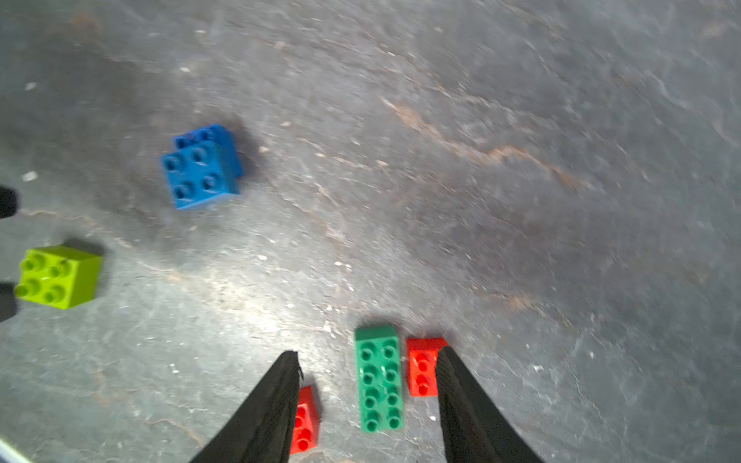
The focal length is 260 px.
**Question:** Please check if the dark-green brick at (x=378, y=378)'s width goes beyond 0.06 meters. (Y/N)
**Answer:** N

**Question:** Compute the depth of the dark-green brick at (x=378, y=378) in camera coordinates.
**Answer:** I'd say 7.4 inches.

